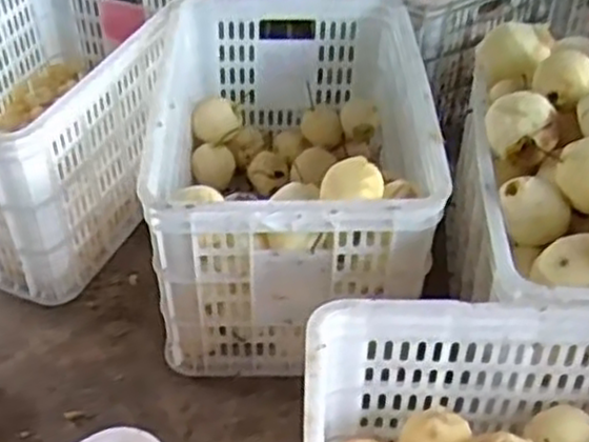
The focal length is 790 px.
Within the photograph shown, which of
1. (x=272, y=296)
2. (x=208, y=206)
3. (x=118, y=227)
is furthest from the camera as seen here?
(x=118, y=227)

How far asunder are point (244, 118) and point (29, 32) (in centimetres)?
43.5

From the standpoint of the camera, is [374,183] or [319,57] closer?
[374,183]

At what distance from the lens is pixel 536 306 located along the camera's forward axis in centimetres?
78.6

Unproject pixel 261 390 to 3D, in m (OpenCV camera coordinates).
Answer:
(-0.046, 0.234, 1.080)

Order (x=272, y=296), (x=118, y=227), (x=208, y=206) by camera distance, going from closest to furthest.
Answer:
1. (x=208, y=206)
2. (x=272, y=296)
3. (x=118, y=227)

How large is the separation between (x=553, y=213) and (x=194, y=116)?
2.177 ft

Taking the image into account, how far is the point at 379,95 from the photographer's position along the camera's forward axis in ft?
4.390

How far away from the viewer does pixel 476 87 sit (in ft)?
3.599

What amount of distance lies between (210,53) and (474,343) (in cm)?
71.4

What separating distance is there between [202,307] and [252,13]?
532mm

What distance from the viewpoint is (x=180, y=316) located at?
998 millimetres

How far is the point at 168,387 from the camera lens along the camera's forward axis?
103.8 centimetres

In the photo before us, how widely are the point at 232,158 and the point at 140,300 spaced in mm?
296

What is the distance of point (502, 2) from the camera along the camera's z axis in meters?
1.446

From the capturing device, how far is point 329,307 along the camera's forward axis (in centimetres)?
75.1

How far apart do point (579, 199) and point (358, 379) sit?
30.3cm

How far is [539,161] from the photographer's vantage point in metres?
0.928

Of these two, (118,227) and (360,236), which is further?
(118,227)

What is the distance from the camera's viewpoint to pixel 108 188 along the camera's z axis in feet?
3.890

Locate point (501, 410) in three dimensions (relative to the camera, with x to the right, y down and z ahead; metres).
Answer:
(0.218, 0.201, 0.842)

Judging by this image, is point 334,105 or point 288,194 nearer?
point 288,194

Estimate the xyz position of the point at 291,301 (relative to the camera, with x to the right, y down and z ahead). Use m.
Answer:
(-0.003, 0.101, 0.991)
